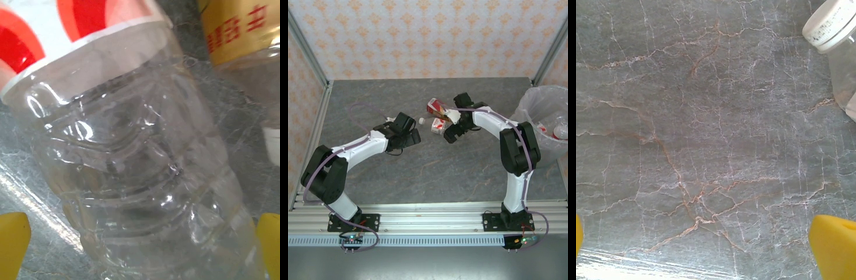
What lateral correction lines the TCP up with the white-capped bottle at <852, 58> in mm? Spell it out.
One hundred twenty-nine millimetres to the right
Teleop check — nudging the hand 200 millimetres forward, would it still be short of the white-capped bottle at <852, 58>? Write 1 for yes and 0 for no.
0
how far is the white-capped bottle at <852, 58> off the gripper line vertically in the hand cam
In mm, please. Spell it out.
Fifty-one millimetres up
